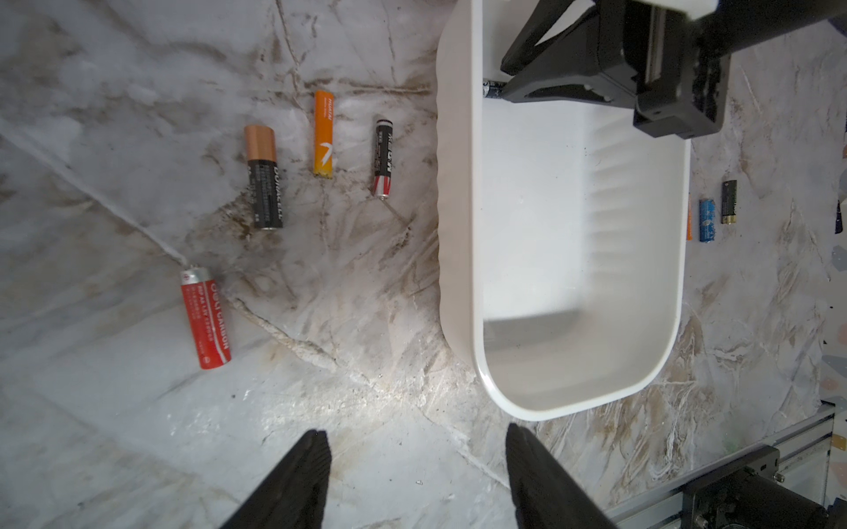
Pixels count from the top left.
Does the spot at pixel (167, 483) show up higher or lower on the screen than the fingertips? lower
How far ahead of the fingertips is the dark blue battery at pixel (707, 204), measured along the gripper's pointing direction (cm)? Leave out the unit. 24.4
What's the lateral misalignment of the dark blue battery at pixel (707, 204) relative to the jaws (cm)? 30.0 right
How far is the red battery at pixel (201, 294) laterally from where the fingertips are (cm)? 10.7 left
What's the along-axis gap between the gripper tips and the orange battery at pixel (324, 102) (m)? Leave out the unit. 0.124
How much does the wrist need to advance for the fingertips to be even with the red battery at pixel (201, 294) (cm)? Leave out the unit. 6.5
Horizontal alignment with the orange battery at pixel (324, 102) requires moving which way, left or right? left
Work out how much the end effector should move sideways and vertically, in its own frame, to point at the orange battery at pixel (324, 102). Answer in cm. 5.1 left, then 9.4 up
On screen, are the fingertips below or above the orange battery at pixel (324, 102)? below
